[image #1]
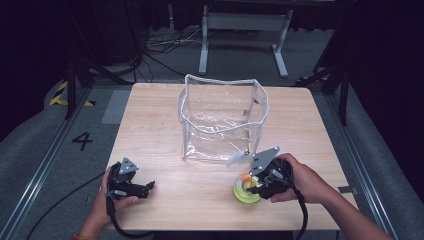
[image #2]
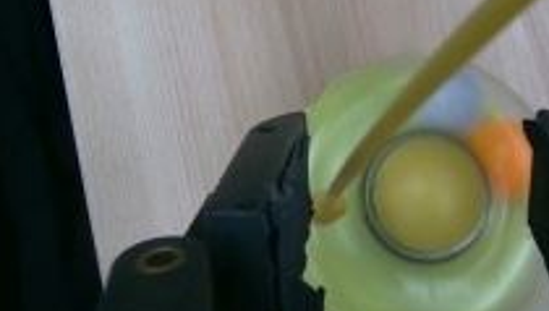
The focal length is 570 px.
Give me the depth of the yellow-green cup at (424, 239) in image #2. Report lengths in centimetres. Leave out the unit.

15.1

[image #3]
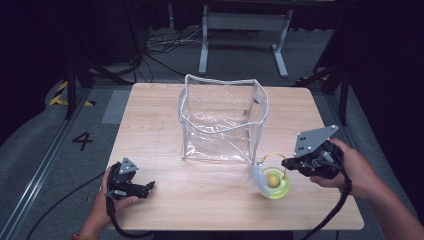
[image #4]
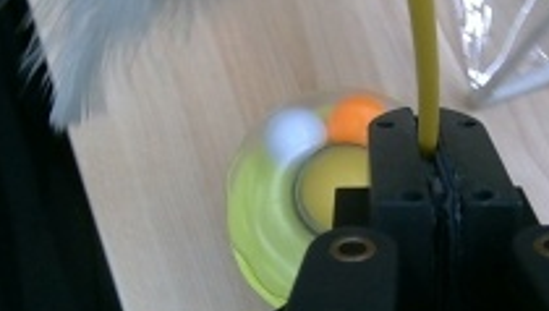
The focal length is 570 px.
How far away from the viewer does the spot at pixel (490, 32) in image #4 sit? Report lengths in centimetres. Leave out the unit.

31.3

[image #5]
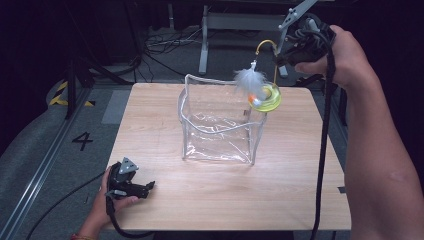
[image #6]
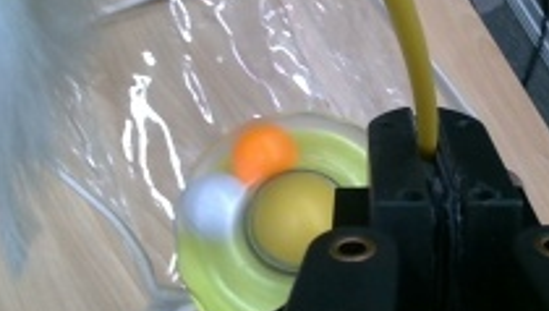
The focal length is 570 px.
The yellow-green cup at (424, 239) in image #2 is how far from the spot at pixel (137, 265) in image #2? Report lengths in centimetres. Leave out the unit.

9.6

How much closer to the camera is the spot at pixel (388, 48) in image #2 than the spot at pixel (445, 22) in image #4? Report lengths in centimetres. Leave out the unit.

9.9

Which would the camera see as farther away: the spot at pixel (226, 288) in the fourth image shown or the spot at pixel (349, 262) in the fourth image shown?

spot at pixel (226, 288) in the fourth image shown

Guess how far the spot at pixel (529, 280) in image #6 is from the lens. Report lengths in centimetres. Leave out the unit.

6.5

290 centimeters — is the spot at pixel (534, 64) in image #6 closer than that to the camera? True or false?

true

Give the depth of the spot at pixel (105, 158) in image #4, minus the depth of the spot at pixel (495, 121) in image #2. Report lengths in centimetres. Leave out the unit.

14.5

